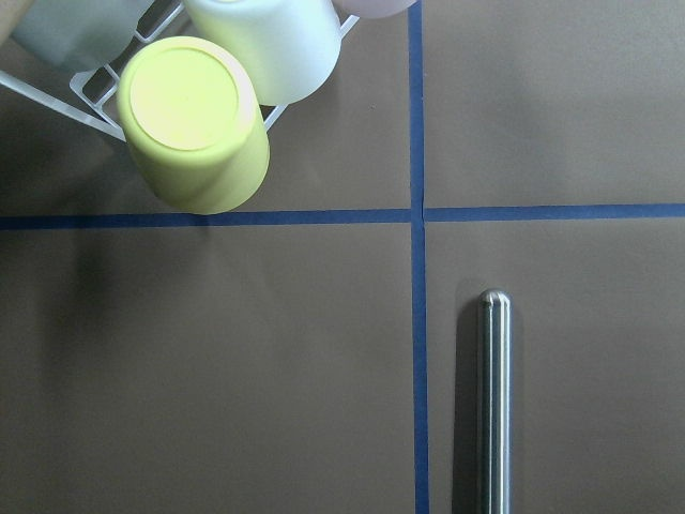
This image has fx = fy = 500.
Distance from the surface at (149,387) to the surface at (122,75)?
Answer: 240 mm
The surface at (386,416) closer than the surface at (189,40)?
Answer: No
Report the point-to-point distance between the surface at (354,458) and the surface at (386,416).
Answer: 39 mm
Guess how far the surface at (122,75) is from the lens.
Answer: 203 mm
